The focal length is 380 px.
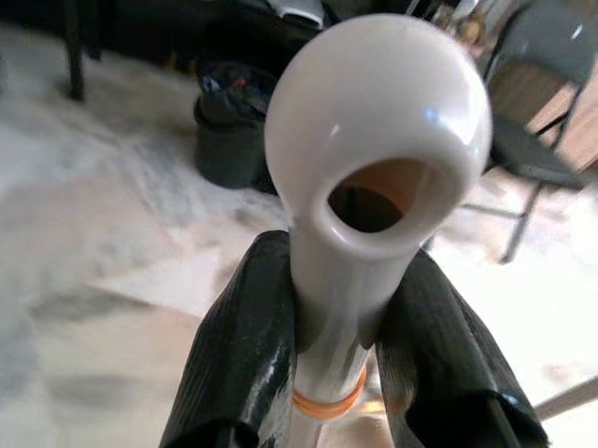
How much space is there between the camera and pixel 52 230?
2.786 ft

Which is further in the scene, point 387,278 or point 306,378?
point 306,378

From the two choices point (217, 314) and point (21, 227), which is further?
point (21, 227)

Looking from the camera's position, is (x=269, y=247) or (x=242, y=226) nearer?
(x=269, y=247)

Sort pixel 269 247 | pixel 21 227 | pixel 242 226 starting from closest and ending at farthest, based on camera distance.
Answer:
pixel 269 247 < pixel 21 227 < pixel 242 226

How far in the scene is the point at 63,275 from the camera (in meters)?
0.81

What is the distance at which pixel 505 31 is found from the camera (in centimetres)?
111.8

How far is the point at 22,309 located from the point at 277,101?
0.93m

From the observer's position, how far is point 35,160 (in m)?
0.93

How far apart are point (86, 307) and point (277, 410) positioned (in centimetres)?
87.7

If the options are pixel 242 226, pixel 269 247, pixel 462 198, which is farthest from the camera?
pixel 242 226

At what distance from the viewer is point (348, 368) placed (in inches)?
3.49

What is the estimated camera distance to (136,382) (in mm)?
762

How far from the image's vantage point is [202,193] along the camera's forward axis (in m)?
1.07

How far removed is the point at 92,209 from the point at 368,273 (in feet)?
3.23

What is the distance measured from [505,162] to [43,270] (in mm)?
1188

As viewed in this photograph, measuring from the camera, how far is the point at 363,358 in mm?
89

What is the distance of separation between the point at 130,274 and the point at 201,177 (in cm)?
36.9

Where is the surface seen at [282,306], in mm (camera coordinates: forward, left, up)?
(67, 3, -15)

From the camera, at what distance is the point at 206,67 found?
0.97m

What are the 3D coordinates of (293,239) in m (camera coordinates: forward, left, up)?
(0.064, 0.001, -0.003)

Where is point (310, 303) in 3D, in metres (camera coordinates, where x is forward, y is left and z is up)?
(0.071, -0.002, -0.015)

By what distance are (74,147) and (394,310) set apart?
1132 mm
